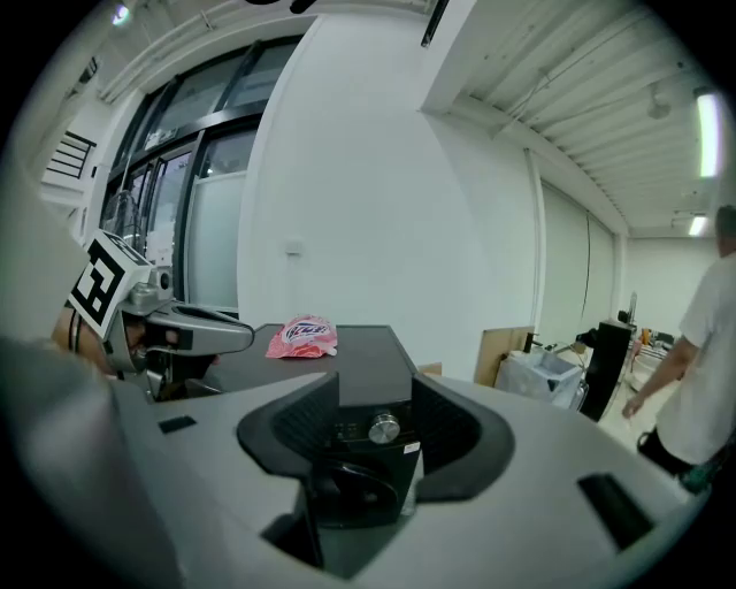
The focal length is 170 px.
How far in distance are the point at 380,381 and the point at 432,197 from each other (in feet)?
3.621

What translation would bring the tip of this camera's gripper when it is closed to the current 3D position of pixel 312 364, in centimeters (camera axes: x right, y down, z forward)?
(-15.9, 15.0, 33.3)

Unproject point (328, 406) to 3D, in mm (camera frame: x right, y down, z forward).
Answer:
(-26, 69, 89)

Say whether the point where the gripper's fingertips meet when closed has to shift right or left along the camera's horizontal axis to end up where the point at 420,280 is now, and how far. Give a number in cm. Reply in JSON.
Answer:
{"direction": "right", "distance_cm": 30.6}

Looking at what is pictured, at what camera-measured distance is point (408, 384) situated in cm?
36.1

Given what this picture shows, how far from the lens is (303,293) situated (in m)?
1.004

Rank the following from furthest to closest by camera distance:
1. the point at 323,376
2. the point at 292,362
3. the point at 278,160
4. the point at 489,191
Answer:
1. the point at 489,191
2. the point at 278,160
3. the point at 292,362
4. the point at 323,376

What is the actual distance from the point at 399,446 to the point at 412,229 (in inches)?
40.87

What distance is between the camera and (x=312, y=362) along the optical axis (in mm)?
446

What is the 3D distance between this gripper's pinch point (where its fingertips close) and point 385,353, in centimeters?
44.4

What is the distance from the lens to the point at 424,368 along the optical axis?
111.4 cm

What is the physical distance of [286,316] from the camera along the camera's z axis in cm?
100.8

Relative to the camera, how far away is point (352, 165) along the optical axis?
94.5 centimetres

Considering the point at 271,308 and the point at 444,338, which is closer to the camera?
the point at 271,308

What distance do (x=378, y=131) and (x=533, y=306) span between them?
6.074 ft

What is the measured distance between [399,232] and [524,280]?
44.96 inches

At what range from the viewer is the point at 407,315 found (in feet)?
3.534

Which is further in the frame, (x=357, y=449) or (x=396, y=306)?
(x=396, y=306)

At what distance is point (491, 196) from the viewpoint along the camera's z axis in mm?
1060

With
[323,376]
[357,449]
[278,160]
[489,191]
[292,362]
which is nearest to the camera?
[323,376]

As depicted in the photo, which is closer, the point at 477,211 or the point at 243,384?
the point at 243,384

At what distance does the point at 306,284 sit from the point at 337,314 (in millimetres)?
261

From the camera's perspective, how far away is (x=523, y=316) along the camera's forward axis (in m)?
1.199

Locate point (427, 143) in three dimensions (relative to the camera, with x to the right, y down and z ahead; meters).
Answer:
(0.384, -1.035, 0.970)

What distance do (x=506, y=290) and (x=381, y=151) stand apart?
1.351 m

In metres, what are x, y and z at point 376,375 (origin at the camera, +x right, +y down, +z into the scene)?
(0.010, 0.211, 0.402)

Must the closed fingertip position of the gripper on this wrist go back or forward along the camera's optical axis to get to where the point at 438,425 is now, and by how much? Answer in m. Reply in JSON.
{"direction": "back", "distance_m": 0.030}
